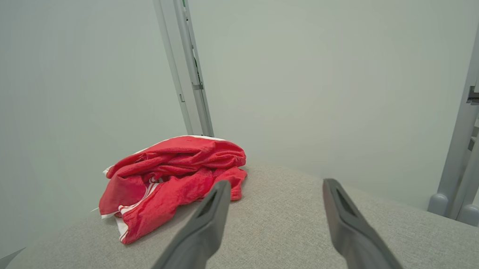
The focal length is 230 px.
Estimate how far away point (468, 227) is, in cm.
30.8
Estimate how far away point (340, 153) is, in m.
0.729
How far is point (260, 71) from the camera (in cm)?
83.6
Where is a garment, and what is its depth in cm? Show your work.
Location: (166, 176)
Edges: (99, 211), (244, 152)
Span in pixels = sqrt((244 - 99)^2 + (211 - 152)^2) = 157 px
Actual span ≈ 27.1 cm
Depth = focal length * actual span / span in pixels = 230 * 27.1 / 157 = 39.7 cm
